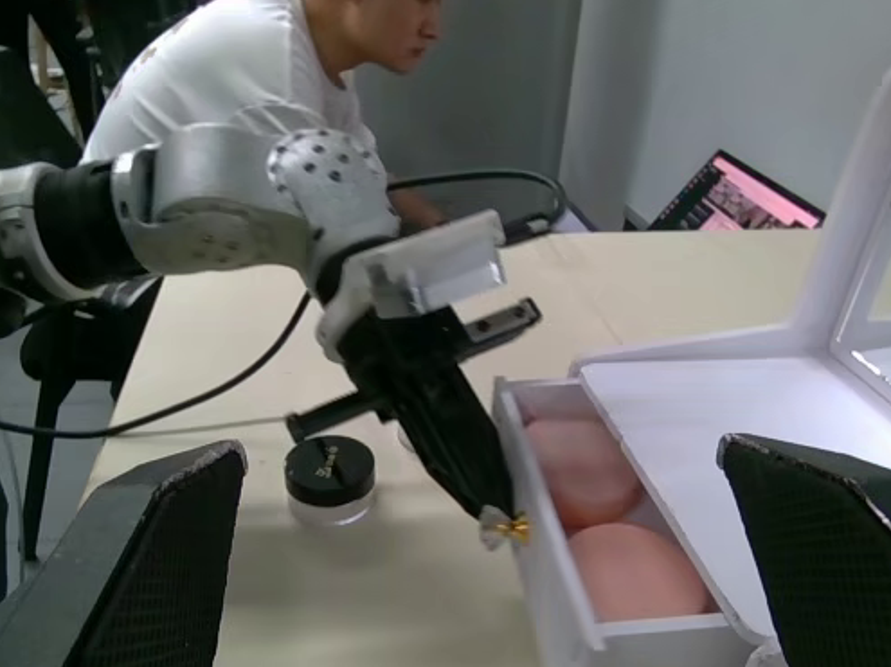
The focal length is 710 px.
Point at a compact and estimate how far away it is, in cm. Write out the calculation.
Pixel: (332, 470)
Endpoints: (287, 480), (373, 480)
Size in pixels = 373 - 287 = 86 px
Real size ≈ 4.8 cm
Distance from the camera = focal length × real size / size in pixels = 710 × 4.8 / 86 = 39.6 cm
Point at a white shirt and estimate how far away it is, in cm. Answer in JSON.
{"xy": [238, 65], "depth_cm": 92.1}
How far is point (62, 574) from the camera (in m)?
0.06
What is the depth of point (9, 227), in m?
0.32
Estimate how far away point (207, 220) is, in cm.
30.8
